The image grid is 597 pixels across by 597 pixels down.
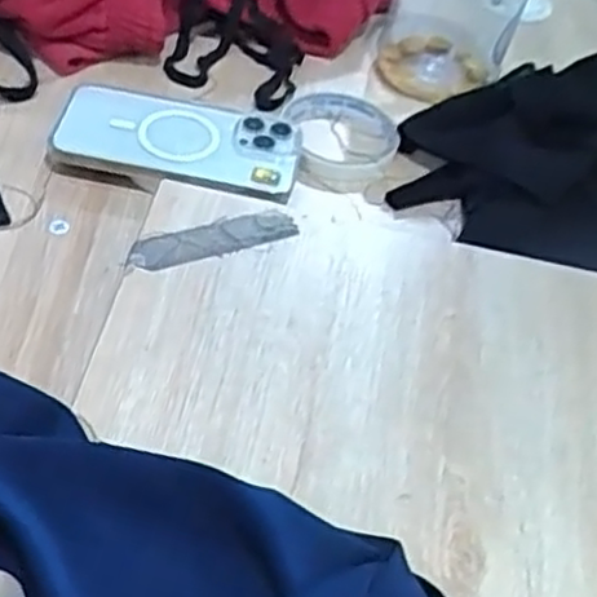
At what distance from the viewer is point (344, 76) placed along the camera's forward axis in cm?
70.3

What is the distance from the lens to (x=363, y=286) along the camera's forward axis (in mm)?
494

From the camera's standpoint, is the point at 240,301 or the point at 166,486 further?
the point at 240,301

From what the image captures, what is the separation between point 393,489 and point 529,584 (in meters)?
0.070

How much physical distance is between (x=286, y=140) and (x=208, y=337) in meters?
0.201

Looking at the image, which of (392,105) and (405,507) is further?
(392,105)

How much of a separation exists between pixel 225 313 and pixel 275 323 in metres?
0.027

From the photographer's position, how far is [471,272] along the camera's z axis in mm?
518

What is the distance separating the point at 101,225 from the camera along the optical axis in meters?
0.552

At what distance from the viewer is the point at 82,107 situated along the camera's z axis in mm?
595

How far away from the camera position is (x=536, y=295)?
0.509m

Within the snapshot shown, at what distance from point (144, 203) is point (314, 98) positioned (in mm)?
166

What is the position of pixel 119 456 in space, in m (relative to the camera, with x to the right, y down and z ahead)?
(-0.078, 0.069, 0.369)

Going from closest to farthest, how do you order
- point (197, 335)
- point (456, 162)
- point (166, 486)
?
point (166, 486)
point (197, 335)
point (456, 162)

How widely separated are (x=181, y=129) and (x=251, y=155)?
0.054 meters

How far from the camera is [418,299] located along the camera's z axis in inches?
19.57

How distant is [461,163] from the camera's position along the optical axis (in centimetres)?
63.6

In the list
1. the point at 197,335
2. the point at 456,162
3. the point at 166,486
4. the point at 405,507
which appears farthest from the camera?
the point at 456,162

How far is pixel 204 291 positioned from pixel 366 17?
367 millimetres

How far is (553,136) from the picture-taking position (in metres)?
0.644

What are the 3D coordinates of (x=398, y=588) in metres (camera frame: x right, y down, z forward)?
(0.039, 0.116, 0.346)

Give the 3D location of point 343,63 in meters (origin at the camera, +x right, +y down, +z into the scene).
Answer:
(0.032, -0.183, 0.718)

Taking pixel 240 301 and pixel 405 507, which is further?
pixel 240 301
